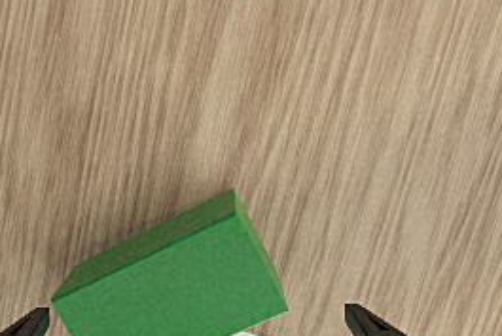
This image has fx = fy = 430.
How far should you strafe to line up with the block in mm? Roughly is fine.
10 millimeters left
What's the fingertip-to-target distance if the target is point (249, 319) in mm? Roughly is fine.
About 48 millimeters
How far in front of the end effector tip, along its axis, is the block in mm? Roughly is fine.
About 38 millimeters
